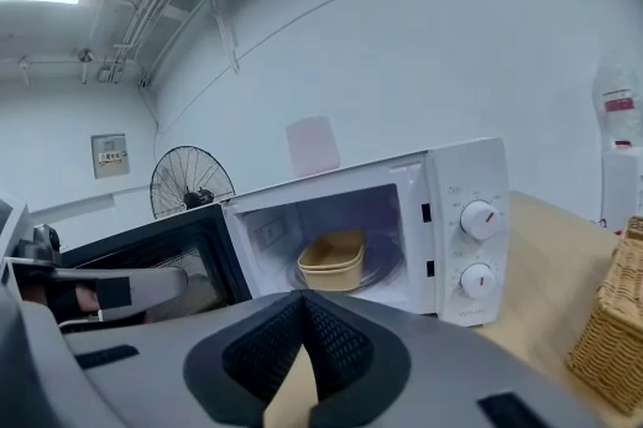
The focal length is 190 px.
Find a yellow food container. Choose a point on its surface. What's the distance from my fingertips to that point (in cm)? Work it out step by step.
Where the fingertips would meet: at (291, 291), depth ≈ 10.7 cm
Yellow food container: at (330, 259), depth ≈ 40.2 cm
Forward = object depth - fingertip depth = 40.2 - 10.7 = 29.5 cm
Right of the fingertips ≈ 6.9 cm
Down from the fingertips ≈ 7.1 cm
Total distance = √(forward² + right² + down²) = √(29.5² + 6.9² + 7.1²) = 31.1 cm
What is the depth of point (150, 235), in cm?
22.9
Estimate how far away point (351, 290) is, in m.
0.302
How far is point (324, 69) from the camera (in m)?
1.059
